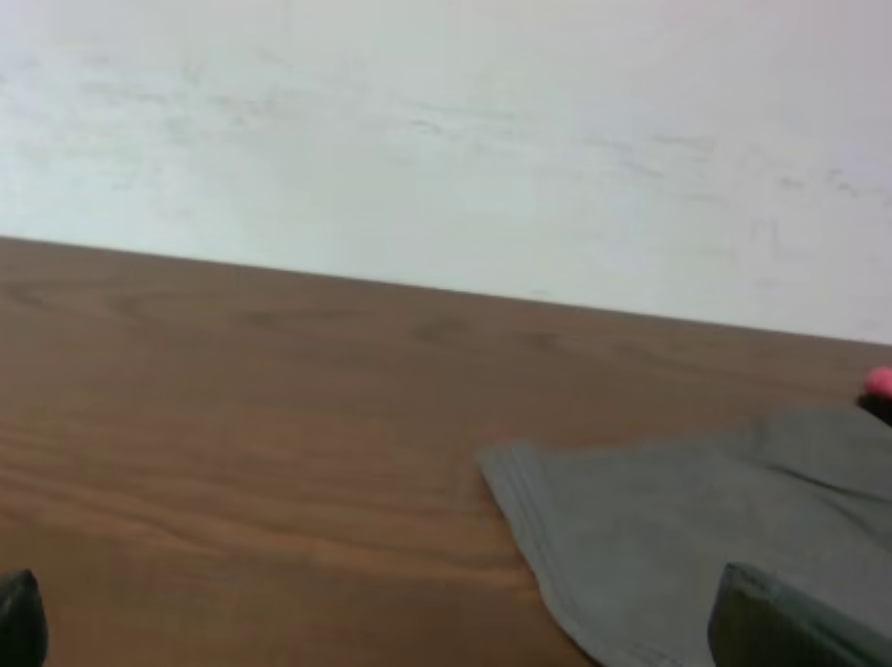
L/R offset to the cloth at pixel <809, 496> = Right: 0.237 metres
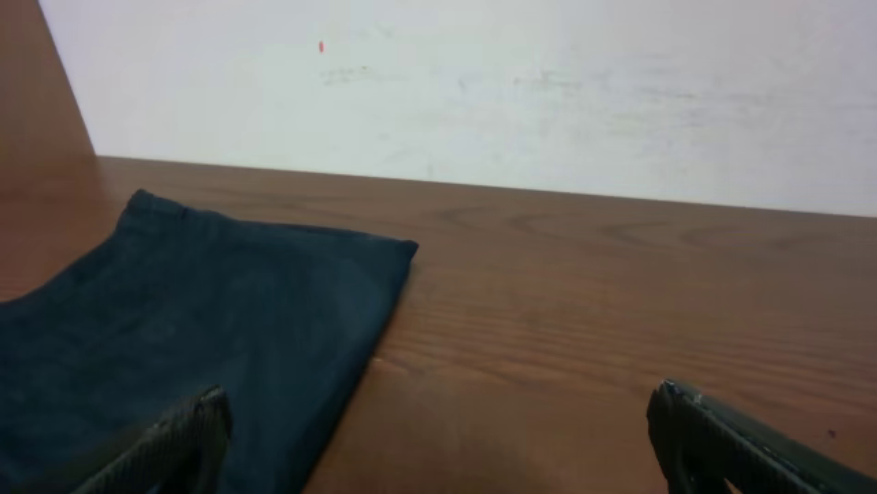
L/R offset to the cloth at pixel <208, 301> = Left: 0.172 metres
